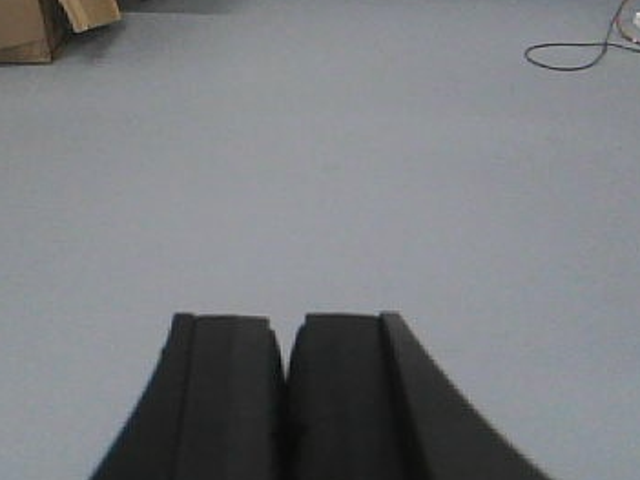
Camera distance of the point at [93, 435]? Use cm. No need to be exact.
125 centimeters.
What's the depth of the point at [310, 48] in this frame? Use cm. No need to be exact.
223 centimeters.
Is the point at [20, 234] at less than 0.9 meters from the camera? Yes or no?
No.
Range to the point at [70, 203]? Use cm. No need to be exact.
167 centimeters.
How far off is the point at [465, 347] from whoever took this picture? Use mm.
1418 millimeters.
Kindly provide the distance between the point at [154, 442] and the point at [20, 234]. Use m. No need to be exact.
1.57 meters.
